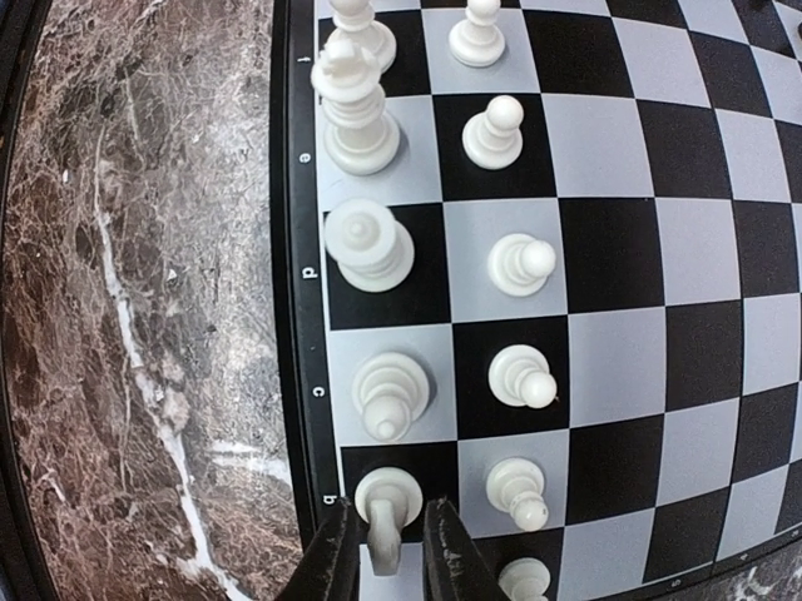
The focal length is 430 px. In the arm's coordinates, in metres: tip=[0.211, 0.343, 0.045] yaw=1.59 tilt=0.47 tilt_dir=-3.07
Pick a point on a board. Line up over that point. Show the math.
Board: pixel (656, 174)
Going straight down, the gripper lands at: (391, 519)
Gap right in the image ≈ 0.079 m
Gap up in the image ≈ 0.089 m
Image right, in the arm's axes = (cos(yaw), sin(yaw)) = (cos(1.59), sin(1.59)) = (-0.019, 1.000)
Image up, in the arm's axes = (-sin(yaw), cos(yaw)) = (-1.000, -0.019)
Move = gap right × image right + gap up × image up = 0.079 × (-0.019, 1.000) + 0.089 × (-1.000, -0.019) = (-0.091, 0.077) m
Goal = tip + move = (0.211, 0.343) + (-0.091, 0.077) = (0.120, 0.420) m
Length of the move = √((-0.091)² + 0.077²) = 0.119 m
Lined up before moving (within 0.02 m)? 0.119 ≥ 0.02, so no
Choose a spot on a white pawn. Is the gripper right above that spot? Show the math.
White pawn: pixel (491, 134)
Going straight down, the gripper lands at: (391, 519)
Gap right in the image ≈ 0.025 m
Gap up in the image ≈ 0.091 m
Image right, in the arm's axes = (cos(yaw), sin(yaw)) = (cos(1.59), sin(1.59)) = (-0.019, 1.000)
Image up, in the arm's axes = (-sin(yaw), cos(yaw)) = (-1.000, -0.019)
Move = gap right × image right + gap up × image up = 0.025 × (-0.019, 1.000) + 0.091 × (-1.000, -0.019) = (-0.091, 0.023) m
Goal = tip + move = (0.211, 0.343) + (-0.091, 0.023) = (0.120, 0.366) m
Length of the move = √((-0.091)² + 0.023²) = 0.094 m
Lined up (within 0.02 m)? 0.094 ≥ 0.02, so no
